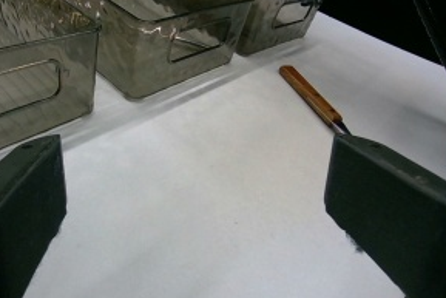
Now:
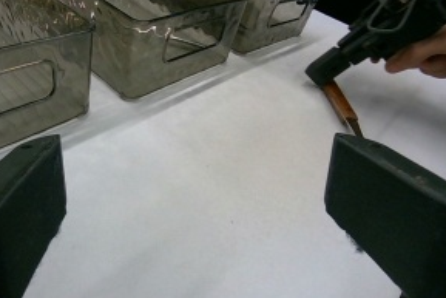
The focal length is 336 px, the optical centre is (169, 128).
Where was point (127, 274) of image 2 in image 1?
[131, 273]
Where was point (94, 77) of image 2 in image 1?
[99, 77]
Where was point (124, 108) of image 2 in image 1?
[128, 108]
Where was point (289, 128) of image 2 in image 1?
[293, 130]
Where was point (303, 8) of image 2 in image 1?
[307, 10]
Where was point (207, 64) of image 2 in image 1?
[211, 64]
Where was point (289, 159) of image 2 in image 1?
[293, 161]
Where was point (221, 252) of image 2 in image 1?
[225, 253]
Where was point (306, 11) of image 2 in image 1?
[310, 13]
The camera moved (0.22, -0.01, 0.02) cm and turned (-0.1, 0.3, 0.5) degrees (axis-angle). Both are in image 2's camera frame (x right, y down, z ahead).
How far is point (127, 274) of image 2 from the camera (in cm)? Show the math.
Match in image 1: (131, 273)
Lens distortion: small
Without the rotation = (131, 273) rotated by (0.1, -0.3, -0.5) degrees = (131, 273)
Shift in x = 131 - 127 = 4 px, too small to triangulate
Estimated depth: about 18.4 cm
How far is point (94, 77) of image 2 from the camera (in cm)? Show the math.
Match in image 1: (99, 77)
Lens distortion: small
Without the rotation = (99, 77) rotated by (0.1, -0.3, -0.5) degrees = (97, 77)
Shift in x = 97 - 94 = 3 px, too small to triangulate
Estimated depth: about 31.6 cm
